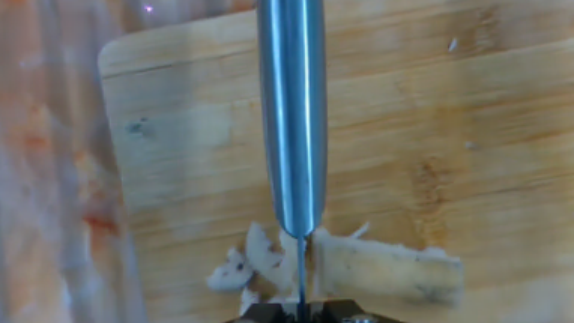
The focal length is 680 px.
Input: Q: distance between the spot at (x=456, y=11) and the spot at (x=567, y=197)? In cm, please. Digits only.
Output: 9.4
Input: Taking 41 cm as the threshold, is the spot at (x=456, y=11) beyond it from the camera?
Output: no
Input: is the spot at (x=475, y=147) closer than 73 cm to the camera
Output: yes
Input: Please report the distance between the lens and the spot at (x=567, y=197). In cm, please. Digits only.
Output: 29.1
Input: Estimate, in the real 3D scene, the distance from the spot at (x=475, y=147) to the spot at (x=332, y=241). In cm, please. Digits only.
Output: 7.5
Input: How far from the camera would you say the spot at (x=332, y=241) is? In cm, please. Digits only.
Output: 30.3
